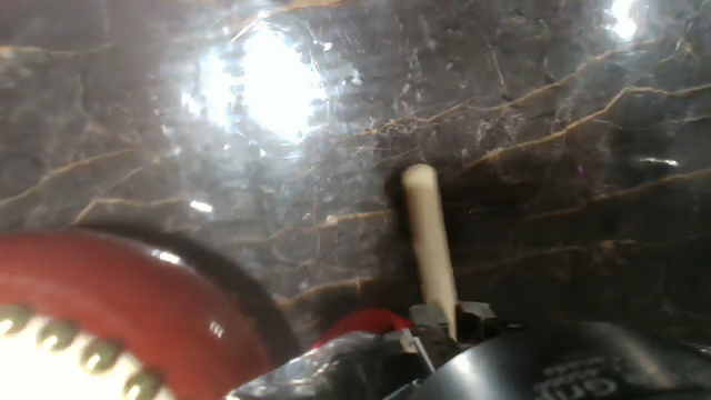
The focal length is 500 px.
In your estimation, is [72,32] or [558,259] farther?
[558,259]

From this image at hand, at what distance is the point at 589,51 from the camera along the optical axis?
0.782 ft

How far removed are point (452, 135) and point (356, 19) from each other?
0.070m

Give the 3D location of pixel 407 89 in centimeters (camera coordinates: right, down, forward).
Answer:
(2.1, -5.4, 23.7)

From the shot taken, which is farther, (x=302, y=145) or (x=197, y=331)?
(x=302, y=145)

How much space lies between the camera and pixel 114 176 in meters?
0.236

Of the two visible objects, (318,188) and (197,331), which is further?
(318,188)

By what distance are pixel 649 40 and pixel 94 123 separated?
26.2 cm

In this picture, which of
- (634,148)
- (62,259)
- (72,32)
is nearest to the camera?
(62,259)

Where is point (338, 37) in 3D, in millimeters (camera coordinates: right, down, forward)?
(-11, -76, 231)

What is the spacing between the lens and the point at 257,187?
240 mm

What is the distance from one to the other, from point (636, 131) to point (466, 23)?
0.322 ft

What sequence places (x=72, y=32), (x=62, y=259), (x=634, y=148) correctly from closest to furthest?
(x=62, y=259)
(x=72, y=32)
(x=634, y=148)

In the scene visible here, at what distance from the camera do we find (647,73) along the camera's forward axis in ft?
0.792

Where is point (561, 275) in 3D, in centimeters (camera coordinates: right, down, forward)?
(10.1, 3.6, 25.5)

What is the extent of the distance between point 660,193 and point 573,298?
0.067 meters

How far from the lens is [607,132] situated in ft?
0.803

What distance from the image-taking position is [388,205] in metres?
0.245

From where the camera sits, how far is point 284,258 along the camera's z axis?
24.7cm

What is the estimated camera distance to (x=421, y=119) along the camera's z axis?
0.239 metres

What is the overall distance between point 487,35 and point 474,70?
1.7 centimetres

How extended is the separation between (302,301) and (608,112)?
0.175 metres

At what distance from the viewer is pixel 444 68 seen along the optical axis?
0.775ft
